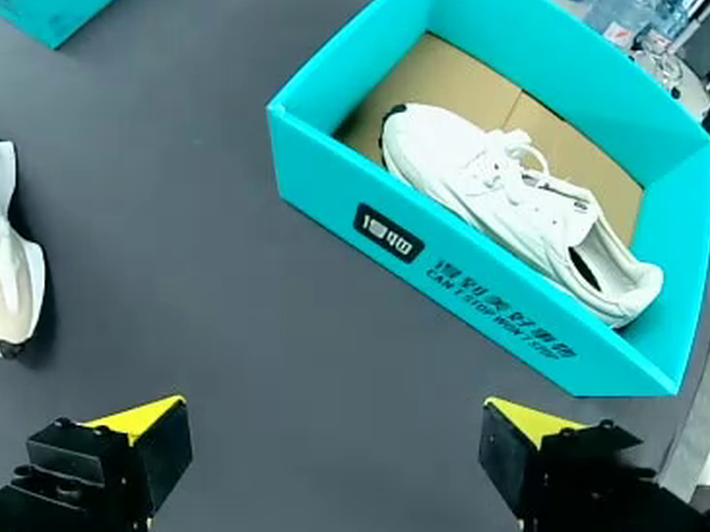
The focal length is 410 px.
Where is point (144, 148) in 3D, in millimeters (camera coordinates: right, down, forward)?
(-224, -125, 381)

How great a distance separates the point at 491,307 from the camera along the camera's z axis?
308 millimetres

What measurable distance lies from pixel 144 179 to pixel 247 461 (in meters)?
0.292

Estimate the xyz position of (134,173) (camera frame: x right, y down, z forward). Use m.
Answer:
(-0.229, -0.096, 0.373)

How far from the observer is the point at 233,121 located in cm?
40.0

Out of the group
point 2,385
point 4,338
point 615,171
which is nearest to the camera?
point 4,338

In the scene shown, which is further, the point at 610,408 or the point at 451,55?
the point at 451,55

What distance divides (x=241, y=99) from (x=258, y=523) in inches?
16.78

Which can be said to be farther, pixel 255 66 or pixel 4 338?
pixel 255 66

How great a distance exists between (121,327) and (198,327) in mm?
79

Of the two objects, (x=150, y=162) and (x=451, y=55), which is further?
(x=451, y=55)

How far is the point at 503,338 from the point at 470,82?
0.297 m

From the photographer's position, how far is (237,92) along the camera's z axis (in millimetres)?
409

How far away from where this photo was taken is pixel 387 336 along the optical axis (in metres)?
0.361

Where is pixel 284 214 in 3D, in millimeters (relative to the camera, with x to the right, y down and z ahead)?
(-67, -48, 379)

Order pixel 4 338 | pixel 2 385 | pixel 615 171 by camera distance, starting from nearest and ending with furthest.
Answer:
pixel 4 338
pixel 2 385
pixel 615 171

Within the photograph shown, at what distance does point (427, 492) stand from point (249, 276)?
0.258m

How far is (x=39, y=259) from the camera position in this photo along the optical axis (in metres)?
0.307

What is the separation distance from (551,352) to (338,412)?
0.190 meters

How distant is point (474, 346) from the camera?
366 mm

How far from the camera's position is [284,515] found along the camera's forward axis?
310 mm

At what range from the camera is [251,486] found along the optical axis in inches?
12.35

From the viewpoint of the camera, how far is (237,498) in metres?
0.309
